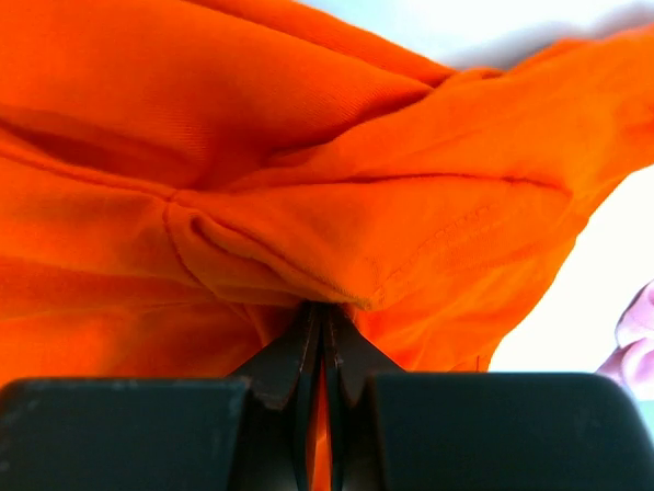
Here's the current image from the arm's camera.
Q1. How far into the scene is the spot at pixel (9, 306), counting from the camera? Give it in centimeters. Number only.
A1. 12.5

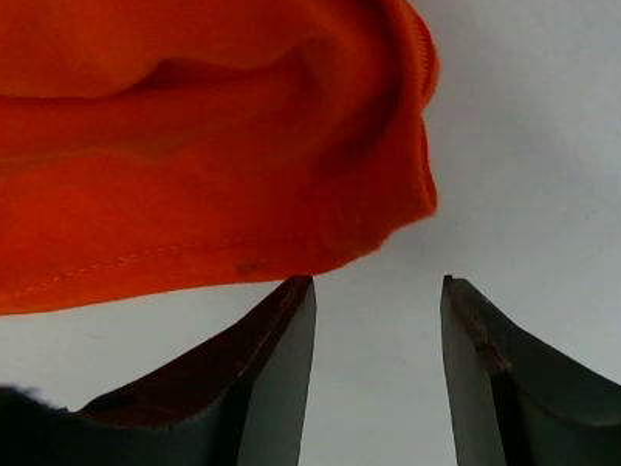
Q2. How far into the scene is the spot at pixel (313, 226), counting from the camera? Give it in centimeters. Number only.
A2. 15.9

